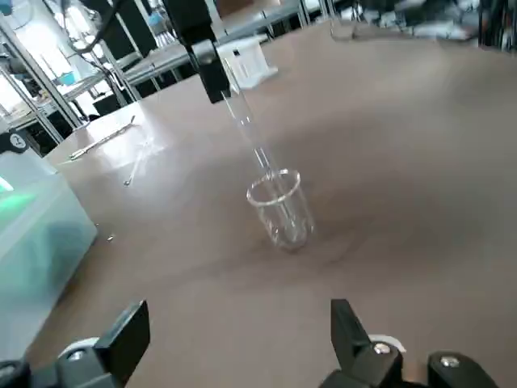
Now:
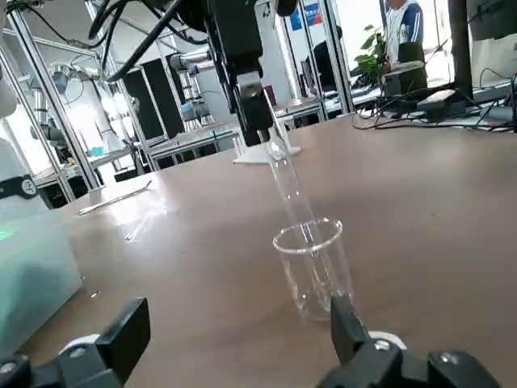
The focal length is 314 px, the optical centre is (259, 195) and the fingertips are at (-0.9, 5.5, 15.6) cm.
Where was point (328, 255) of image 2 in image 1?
[292, 200]
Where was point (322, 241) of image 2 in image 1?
[286, 191]
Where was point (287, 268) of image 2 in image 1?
[261, 214]
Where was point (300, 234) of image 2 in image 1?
[269, 184]
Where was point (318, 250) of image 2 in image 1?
[283, 200]
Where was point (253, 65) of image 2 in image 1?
[204, 33]
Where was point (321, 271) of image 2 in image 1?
[288, 212]
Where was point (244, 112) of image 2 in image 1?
[203, 76]
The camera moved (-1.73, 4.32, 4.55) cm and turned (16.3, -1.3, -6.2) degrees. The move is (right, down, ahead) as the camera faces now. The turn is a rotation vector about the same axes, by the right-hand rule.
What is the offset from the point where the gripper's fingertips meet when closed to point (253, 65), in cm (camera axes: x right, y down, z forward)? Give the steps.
Same point in image 1: (204, 33)
Lens distortion: small
With the camera's turn undone = (204, 33) rotated by (-16.3, 1.3, 6.2) degrees = (228, 130)
Shift in y = 130 - 65 = 65 px
Pixels from centre = 130 - 195 = -65 px
Depth = (focal length × move down - pixels from centre × move ahead) / shift = (314 × 4.32 - (-65) × 4.55) / 65 = (1356.48 - (-295.75)) / 65 = 1652.23 / 65 = 25.4 cm
Right of the camera = (x - centre x) × depth / focal length = (253 - 259) × 25.4 / 314 = -0.5 cm
Down from the camera = (y - centre y) × depth / focal length = (65 - 195) × 25.4 / 314 = -10.5 cm
Offset = (right, down, depth) - fingertips = (-0.5, -10.5, 25.4) - (-0.9, 5.5, 15.6) = (0.4, -16.0, 9.8) cm
Between the fingers? no
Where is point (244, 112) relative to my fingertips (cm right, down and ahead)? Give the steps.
Same point in image 1: (203, 76)
Lens distortion: small
With the camera's turn undone = (203, 76) rotated by (-16.3, 1.3, 6.2) degrees = (221, 166)
Shift in y = 166 - 112 = 54 px
Pixels from centre = 166 - 195 = -29 px
Depth = (focal length × move down - pixels from centre × move ahead) / shift = (314 × 4.32 - (-29) × 4.55) / 54 = (1356.48 - (-131.95)) / 54 = 1488.43 / 54 = 27.6 cm
Right of the camera = (x - centre x) × depth / focal length = (244 - 259) × 27.6 / 314 = -1.3 cm
Down from the camera = (y - centre y) × depth / focal length = (112 - 195) × 27.6 / 314 = -7.3 cm
Offset = (right, down, depth) - fingertips = (-1.3, -7.3, 27.6) - (-0.9, 5.5, 15.6) = (-0.4, -12.8, 12.0) cm
Between the fingers? no
